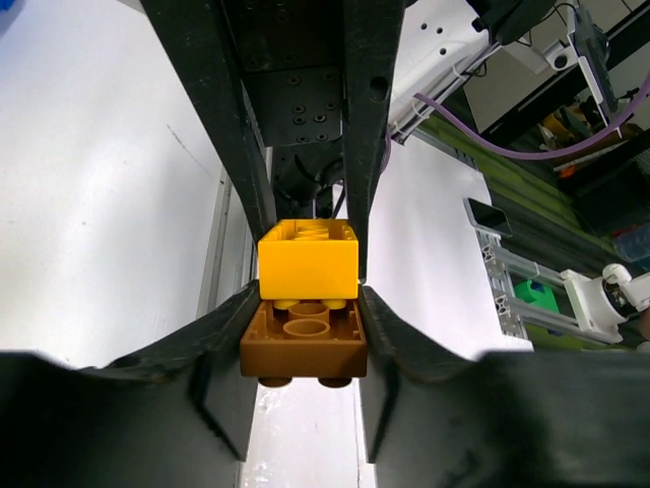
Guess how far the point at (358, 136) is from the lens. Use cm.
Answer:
Approx. 15.0 cm
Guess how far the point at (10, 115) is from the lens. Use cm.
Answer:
Approx. 43.6 cm
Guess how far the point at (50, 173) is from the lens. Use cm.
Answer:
Approx. 43.1 cm
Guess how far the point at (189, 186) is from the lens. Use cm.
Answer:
Approx. 52.4 cm
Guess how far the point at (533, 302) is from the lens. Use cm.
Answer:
Approx. 86.4 cm
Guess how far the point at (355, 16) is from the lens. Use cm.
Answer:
Approx. 12.6 cm
